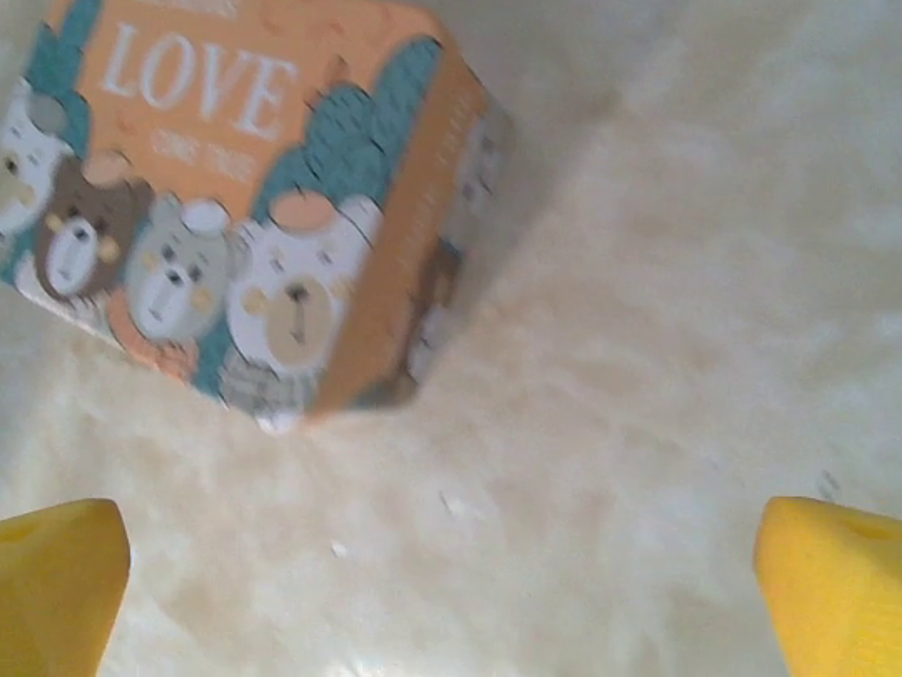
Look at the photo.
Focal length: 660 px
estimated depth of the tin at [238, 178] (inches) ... 8.0
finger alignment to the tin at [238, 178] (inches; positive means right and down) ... -2.4, -0.5
